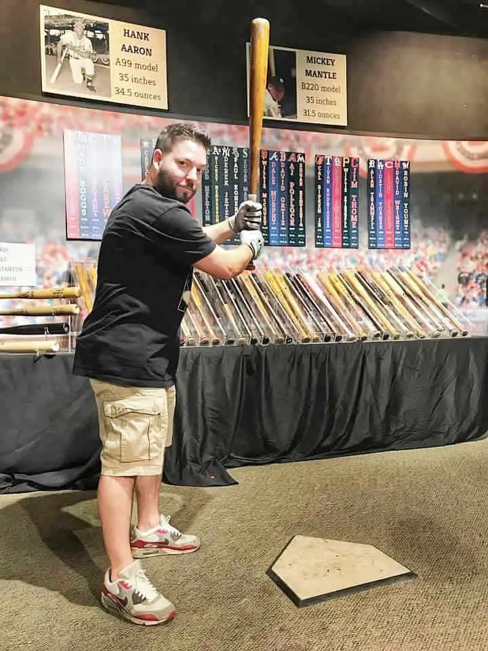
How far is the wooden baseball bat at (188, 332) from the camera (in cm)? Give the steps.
Opposite edges: (185, 314), (191, 346)
True size ≈ 17.4 cm
Apparent size = sqrt((191 - 185)^2 + (346 - 314)^2) = 33 px
Focal length ≈ 590 px
Distance = focal length * true size / apparent size = 590 * 17.4 / 33 = 311.1 cm
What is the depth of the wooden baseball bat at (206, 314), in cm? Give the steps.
Opposite edges: (194, 275), (222, 344)
True size ≈ 41.9 cm
Apparent size = sqrt((222 - 194)^2 + (344 - 275)^2) = 74 px
Distance = focal length * true size / apparent size = 590 * 41.9 / 74 = 334.1 cm
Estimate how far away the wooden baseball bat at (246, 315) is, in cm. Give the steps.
Opposite edges: (234, 279), (262, 344)
True size ≈ 40.8 cm
Apparent size = sqrt((262 - 234)^2 + (344 - 279)^2) = 71 px
Distance = focal length * true size / apparent size = 590 * 40.8 / 71 = 339.0 cm
